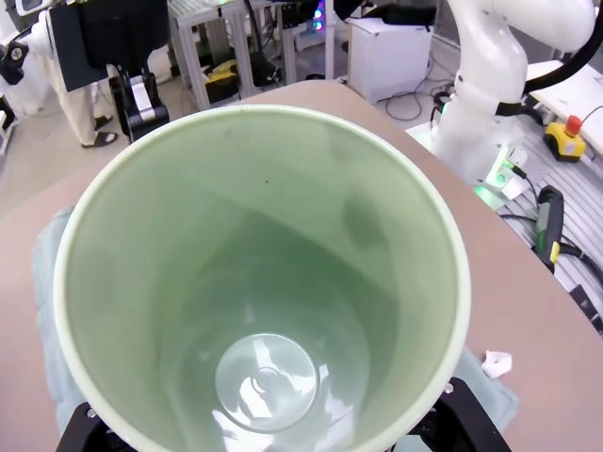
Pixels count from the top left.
How far into the scene is the spot at (x=479, y=62), counting from the camera?
A: 1785 millimeters
B: 394 millimeters
C: 839 millimeters
Answer: B
Does the spot at (x=544, y=212) appear deeper in the image than the spot at (x=148, y=109)?
A: Yes
B: No
Answer: A
Which of the two, the spot at (x=126, y=78) or the spot at (x=499, y=313), is further from the camera?
A: the spot at (x=126, y=78)
B: the spot at (x=499, y=313)
Answer: B
Can you estimate how far the spot at (x=579, y=341) is from the spot at (x=514, y=302)?
A: 88 millimeters
B: 51 millimeters
Answer: A
